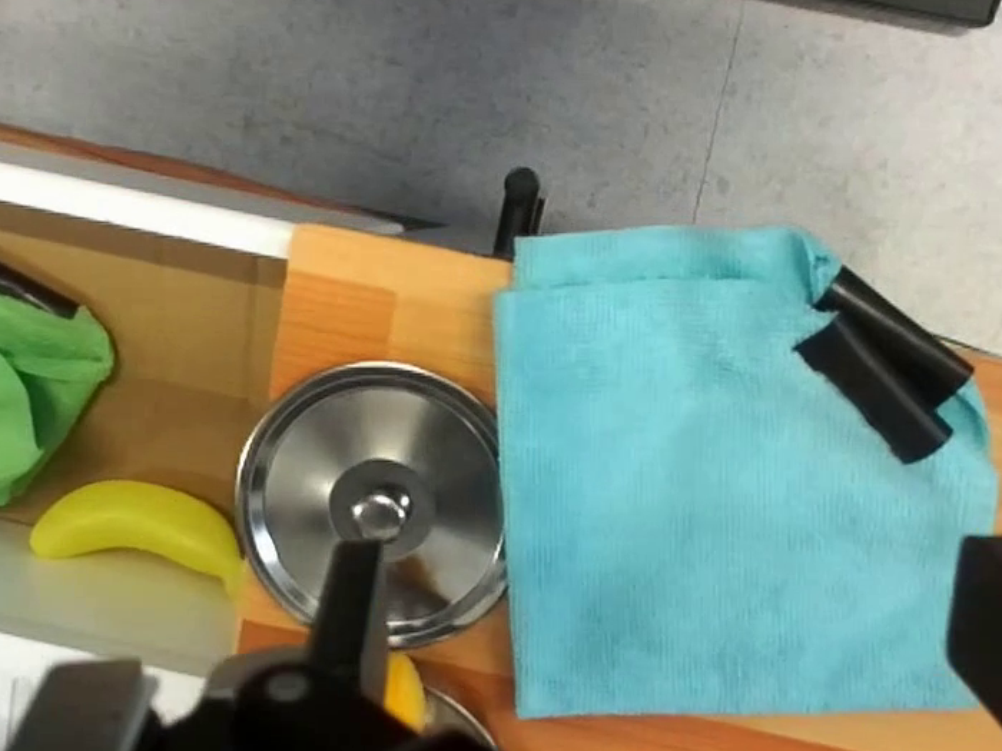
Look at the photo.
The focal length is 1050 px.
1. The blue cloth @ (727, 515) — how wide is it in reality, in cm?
15.4 centimeters
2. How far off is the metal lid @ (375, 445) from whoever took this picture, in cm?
35.5 centimeters
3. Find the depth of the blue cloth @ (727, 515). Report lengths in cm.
34.4 centimeters
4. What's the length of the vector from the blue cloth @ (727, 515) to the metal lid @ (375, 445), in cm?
12.0 centimeters
